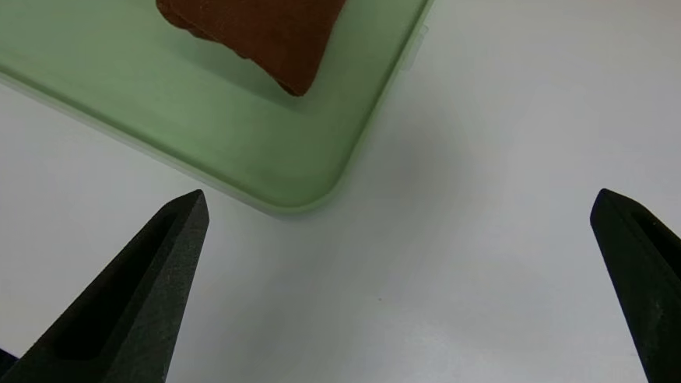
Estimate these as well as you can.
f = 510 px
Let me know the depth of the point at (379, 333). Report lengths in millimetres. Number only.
281

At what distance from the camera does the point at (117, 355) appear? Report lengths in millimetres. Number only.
73

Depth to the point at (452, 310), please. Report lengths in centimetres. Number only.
28.1

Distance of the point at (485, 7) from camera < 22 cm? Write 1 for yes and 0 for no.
0

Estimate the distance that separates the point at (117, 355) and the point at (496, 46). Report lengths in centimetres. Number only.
28.6

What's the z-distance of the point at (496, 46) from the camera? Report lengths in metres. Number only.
0.305

